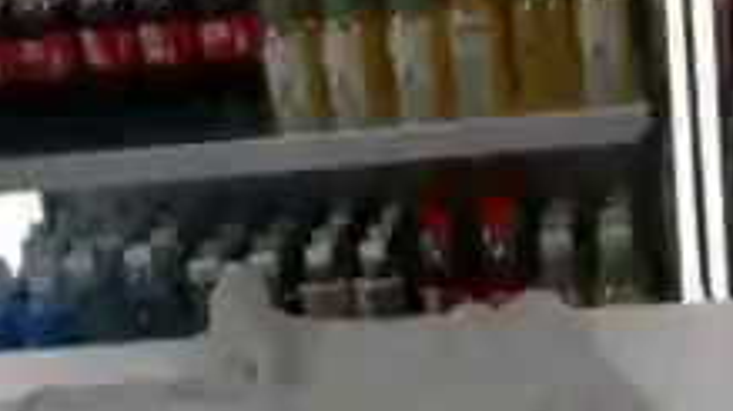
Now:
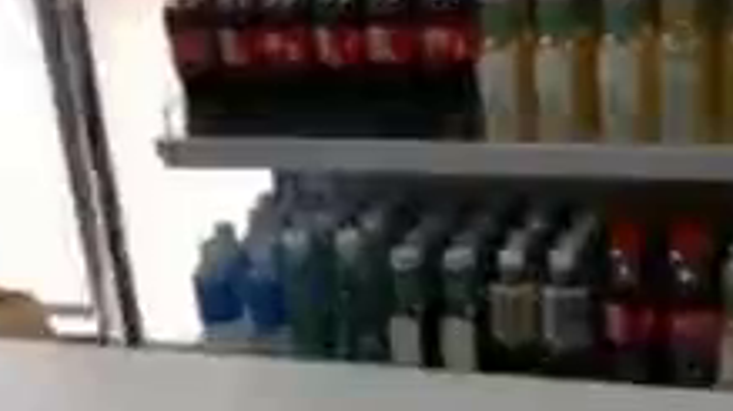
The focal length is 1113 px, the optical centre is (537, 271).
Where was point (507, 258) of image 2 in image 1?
[313, 257]
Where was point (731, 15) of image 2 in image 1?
out of view
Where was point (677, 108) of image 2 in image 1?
[474, 82]
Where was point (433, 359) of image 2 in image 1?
hidden
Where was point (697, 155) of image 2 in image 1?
[500, 127]
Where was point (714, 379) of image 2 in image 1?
hidden
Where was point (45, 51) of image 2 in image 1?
out of view
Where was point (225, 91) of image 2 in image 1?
out of view
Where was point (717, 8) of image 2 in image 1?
out of view
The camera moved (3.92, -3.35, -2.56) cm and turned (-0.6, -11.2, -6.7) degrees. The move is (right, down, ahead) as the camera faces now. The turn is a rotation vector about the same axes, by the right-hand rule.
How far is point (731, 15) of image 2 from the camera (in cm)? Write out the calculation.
Match in image 1: out of view, so can't triangulate
Depth by eye ≈ 123.6 cm
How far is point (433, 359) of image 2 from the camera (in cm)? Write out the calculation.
Match in image 1: hidden, so can't triangulate
Depth by eye ≈ 146.8 cm
